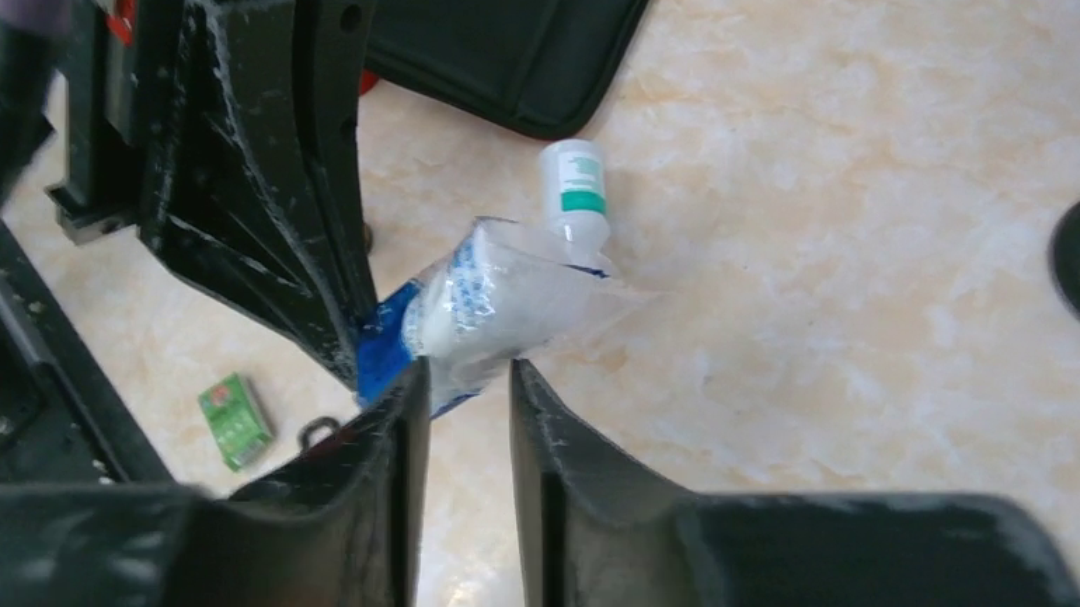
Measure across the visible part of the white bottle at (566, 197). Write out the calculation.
Actual size ≈ 3.9 cm
Edge pixels: (544, 199), (605, 194)
Size in pixels = sqrt((605 - 544)^2 + (199 - 194)^2) = 61 px
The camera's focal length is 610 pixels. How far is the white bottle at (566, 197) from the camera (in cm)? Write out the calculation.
Depth = focal length * actual size / size in pixels = 610 * 3.9 / 61 = 39.0 cm
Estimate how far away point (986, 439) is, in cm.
32.2
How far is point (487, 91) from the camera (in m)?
0.445
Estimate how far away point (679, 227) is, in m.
0.411
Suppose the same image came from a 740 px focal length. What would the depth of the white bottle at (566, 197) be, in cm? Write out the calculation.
Depth = focal length * actual size / size in pixels = 740 * 3.9 / 61 = 47.3 cm
